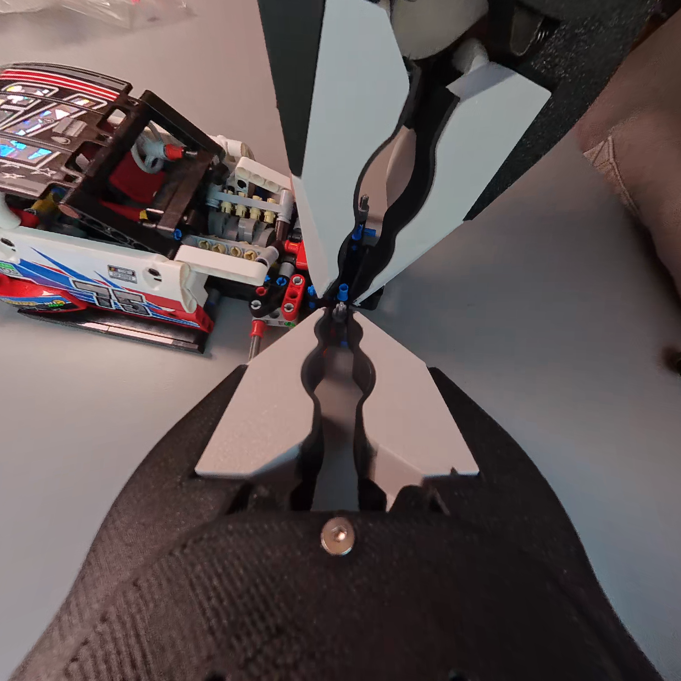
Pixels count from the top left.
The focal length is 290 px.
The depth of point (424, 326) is 7 inches.
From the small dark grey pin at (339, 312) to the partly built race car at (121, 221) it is 4 inches.
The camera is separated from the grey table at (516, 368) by 7 inches.
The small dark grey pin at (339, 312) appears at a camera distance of 6 inches.
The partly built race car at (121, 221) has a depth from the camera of 5 inches.
